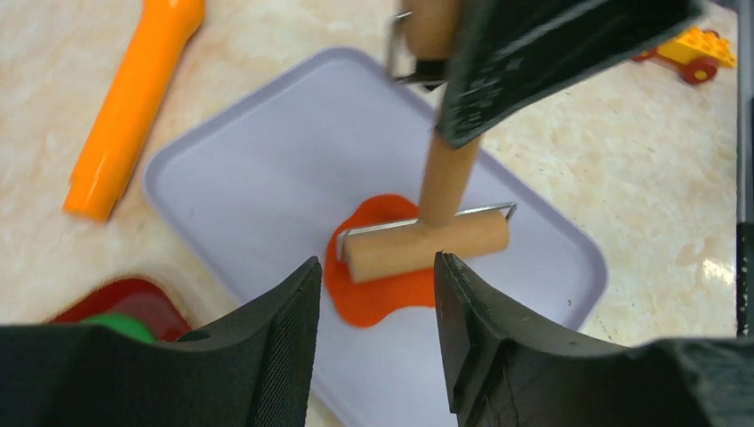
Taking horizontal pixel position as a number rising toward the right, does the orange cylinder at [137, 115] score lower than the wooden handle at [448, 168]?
yes

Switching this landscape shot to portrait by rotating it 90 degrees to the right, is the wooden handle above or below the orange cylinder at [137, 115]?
below

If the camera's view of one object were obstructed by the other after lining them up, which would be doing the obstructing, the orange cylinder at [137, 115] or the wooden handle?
the wooden handle

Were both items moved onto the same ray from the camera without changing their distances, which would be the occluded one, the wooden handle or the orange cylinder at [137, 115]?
the orange cylinder

